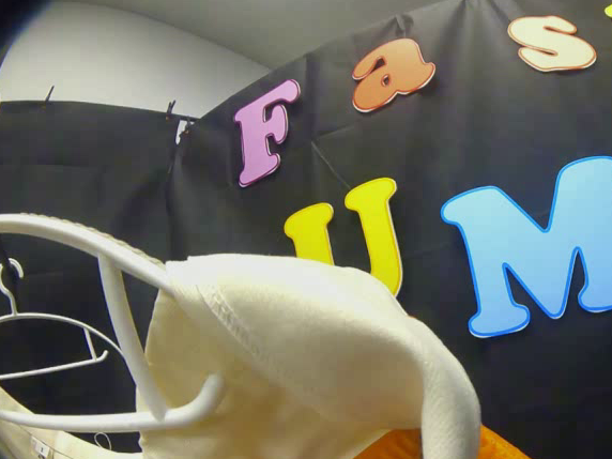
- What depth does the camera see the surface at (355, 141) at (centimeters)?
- ~77.1 cm.
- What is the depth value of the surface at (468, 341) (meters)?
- ~0.527 m.
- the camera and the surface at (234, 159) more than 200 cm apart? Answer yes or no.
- No.
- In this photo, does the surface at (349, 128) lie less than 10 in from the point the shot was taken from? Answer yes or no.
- No.
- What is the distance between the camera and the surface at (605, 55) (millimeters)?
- ~428 mm.
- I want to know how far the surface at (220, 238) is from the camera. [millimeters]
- ~986 mm.
